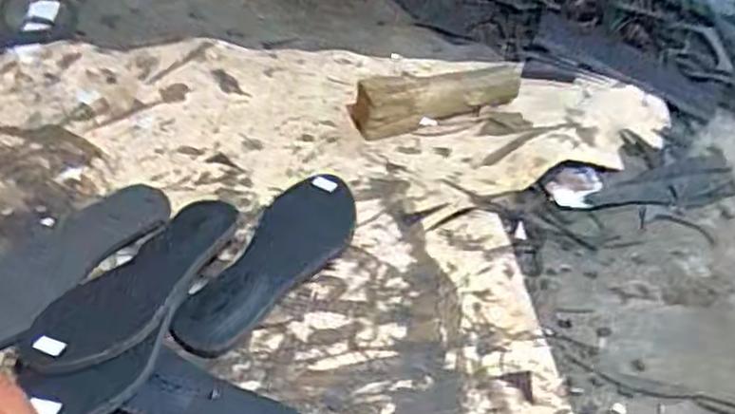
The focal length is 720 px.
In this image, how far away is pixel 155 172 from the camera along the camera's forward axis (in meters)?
0.790

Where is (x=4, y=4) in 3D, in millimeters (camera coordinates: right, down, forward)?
(-507, -283, 1007)

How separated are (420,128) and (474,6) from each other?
420mm

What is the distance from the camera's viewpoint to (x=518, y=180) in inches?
32.48

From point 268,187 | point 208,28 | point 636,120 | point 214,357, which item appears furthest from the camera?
point 208,28

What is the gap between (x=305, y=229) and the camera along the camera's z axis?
28.98 inches

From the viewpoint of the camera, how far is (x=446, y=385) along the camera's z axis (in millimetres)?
622

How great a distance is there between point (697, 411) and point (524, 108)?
16.91 inches

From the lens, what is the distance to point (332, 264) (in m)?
0.710

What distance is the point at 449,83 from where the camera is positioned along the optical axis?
0.900 metres

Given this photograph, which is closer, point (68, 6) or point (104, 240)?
point (104, 240)

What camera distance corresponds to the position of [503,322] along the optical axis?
0.674 metres

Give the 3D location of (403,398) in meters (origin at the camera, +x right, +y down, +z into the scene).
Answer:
(0.030, 0.162, 0.610)

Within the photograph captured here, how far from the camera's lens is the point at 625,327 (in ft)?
2.250

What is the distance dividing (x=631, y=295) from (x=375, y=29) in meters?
0.548

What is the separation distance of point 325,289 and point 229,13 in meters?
0.530

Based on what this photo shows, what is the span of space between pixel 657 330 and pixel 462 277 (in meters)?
0.190

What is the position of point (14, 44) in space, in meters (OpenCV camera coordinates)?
(-0.449, -0.208, 0.919)

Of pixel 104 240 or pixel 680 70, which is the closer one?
pixel 104 240

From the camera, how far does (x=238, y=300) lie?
26.24 inches

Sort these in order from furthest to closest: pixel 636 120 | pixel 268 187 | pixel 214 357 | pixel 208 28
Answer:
pixel 208 28, pixel 636 120, pixel 268 187, pixel 214 357

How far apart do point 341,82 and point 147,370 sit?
0.471 m

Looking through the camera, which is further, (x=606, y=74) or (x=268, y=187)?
(x=606, y=74)
